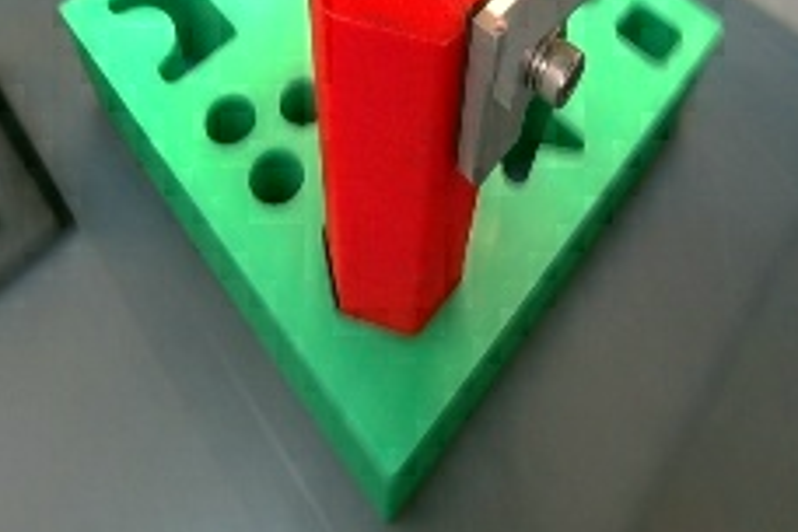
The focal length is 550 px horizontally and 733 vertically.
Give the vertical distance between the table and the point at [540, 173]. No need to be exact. 5 centimetres
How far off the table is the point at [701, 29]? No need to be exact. 5 centimetres
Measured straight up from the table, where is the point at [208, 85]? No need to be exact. 5 centimetres
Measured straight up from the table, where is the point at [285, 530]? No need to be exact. 0 centimetres
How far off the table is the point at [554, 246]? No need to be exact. 5 centimetres
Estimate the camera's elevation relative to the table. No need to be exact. 22 centimetres
